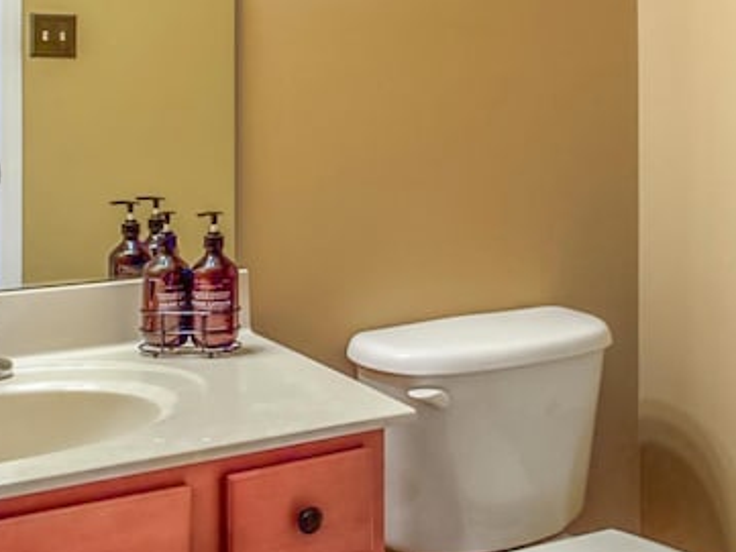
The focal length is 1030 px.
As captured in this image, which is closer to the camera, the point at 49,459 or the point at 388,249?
the point at 49,459

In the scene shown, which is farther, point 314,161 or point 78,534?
point 314,161

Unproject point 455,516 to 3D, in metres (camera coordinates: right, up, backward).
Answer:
(0.14, -0.39, -1.68)

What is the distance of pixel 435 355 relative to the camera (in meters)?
1.63

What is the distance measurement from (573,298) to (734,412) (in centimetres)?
37

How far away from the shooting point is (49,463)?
1.03 metres

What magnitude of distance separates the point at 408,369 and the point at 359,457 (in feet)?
1.48

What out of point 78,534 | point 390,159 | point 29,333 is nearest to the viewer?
point 78,534

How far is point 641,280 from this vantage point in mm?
2075

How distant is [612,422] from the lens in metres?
2.07

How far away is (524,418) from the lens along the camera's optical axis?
1.69 meters

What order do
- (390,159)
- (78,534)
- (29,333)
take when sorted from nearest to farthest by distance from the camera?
(78,534) → (29,333) → (390,159)

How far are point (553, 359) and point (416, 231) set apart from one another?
0.33m

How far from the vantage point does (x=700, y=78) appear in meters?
1.90

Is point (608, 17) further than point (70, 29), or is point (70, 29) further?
point (608, 17)

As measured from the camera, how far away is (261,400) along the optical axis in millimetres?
1252

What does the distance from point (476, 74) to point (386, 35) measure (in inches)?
7.5

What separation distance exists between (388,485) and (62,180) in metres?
0.69

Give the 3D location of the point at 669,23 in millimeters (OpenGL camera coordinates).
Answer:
(581, 487, -1962)

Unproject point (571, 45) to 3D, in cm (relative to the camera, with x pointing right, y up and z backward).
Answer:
(39, 44, -195)

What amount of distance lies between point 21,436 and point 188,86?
578 millimetres

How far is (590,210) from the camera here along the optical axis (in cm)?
200

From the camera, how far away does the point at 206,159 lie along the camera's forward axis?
1.61 metres
